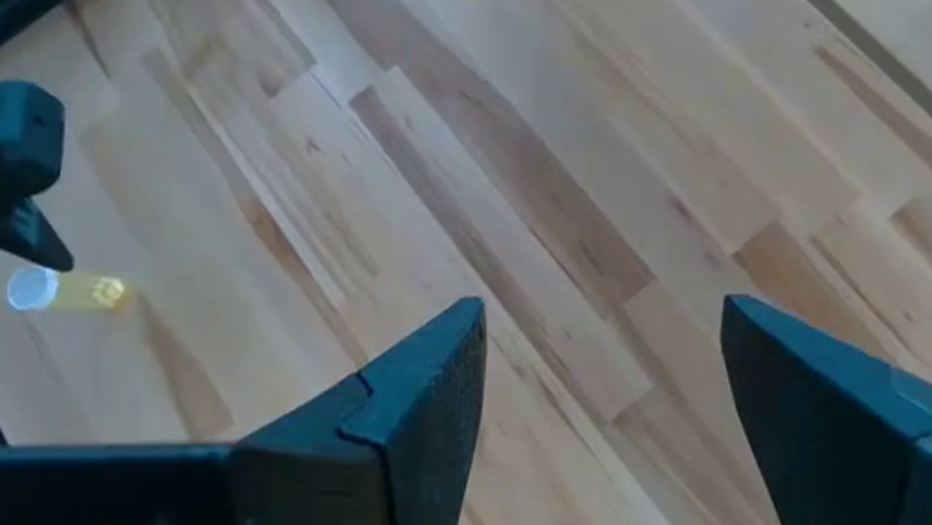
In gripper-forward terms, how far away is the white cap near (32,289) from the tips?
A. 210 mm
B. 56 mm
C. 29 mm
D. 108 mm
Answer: A
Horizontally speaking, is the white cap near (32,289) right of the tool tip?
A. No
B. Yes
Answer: A
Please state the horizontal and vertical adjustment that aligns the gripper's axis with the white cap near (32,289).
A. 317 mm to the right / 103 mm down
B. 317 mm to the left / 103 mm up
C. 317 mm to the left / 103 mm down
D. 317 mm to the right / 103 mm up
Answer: C
